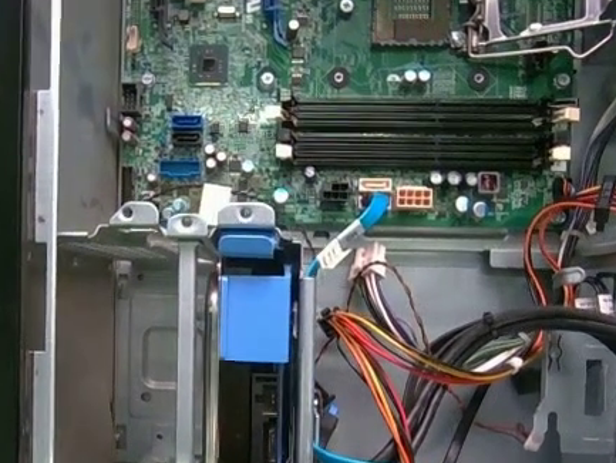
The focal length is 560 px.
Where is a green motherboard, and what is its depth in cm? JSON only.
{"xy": [359, 24], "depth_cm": 30.7}
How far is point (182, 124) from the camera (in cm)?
30.9
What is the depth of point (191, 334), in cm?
17.7
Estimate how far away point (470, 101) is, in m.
0.299
